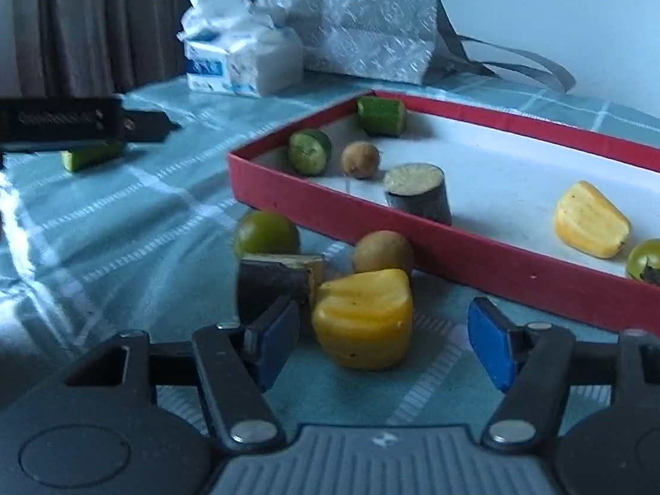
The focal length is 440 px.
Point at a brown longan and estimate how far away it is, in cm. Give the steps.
Pixel: (383, 252)
Edges: (353, 251), (413, 254)
Span in the image = sqrt((413 - 353)^2 + (254 - 251)^2) = 60 px
Real span: about 2.9 cm
Distance from the camera = focal length * real span / span in the image = 440 * 2.9 / 60 = 21.3 cm
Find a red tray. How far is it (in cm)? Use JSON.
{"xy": [475, 277], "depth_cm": 21.1}
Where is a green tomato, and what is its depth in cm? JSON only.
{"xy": [655, 262], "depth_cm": 18.7}
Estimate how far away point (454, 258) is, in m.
0.212
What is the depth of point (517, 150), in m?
0.359
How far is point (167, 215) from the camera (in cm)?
27.0
